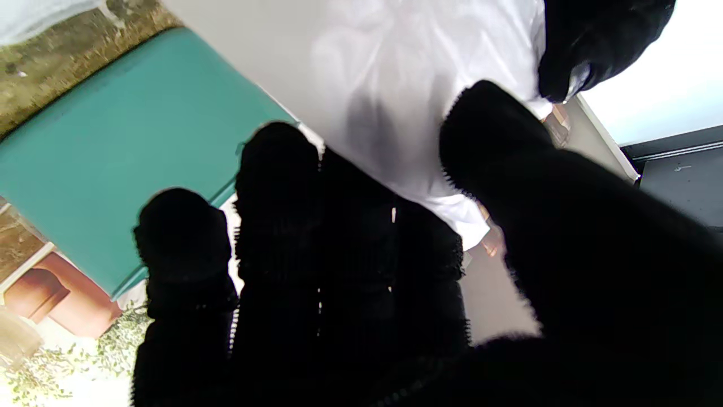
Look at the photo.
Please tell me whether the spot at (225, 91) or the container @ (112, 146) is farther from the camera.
spot at (225, 91)
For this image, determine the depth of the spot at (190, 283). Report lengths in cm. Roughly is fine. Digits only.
9
